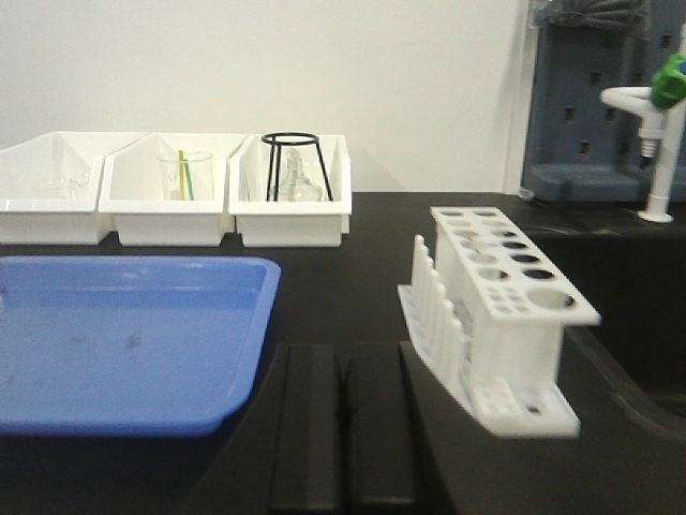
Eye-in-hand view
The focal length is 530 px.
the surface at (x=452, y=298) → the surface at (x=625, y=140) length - 60.5 cm.
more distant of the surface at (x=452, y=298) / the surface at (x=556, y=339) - The surface at (x=452, y=298).
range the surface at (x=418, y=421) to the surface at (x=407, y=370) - 1.6 cm.
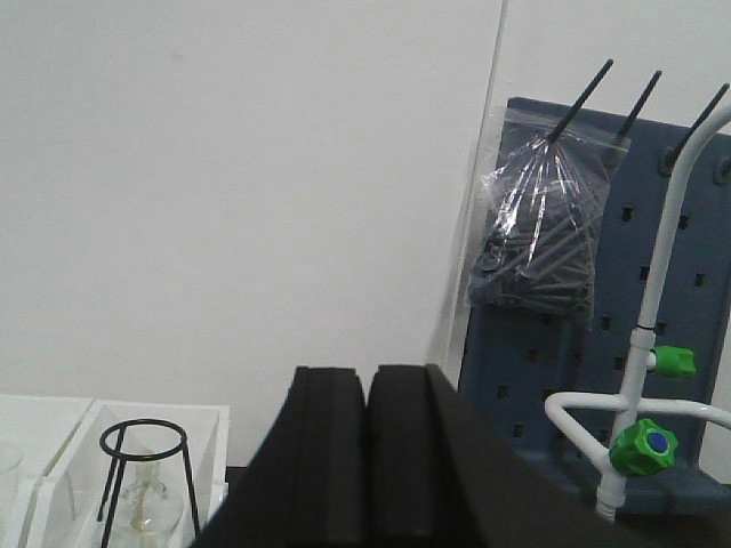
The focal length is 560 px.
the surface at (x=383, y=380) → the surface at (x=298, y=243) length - 64.9 cm.
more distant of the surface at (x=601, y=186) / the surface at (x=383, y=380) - The surface at (x=601, y=186).
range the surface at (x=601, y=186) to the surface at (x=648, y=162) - 8.8 cm.
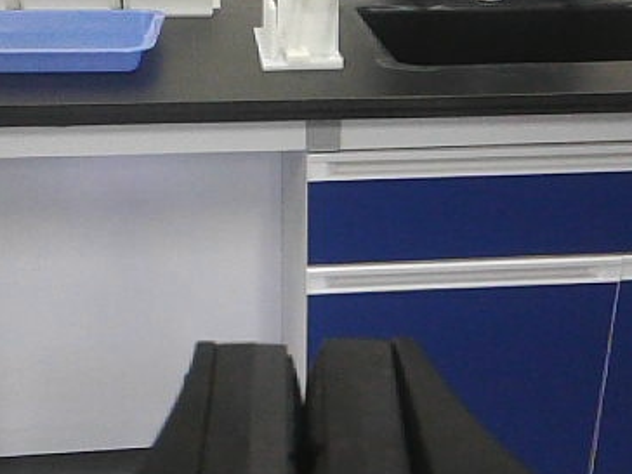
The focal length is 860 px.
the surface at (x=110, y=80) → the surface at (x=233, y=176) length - 38.7 cm.
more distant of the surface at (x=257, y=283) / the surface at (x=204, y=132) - The surface at (x=257, y=283).
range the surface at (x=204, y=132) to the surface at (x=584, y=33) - 81.1 cm.
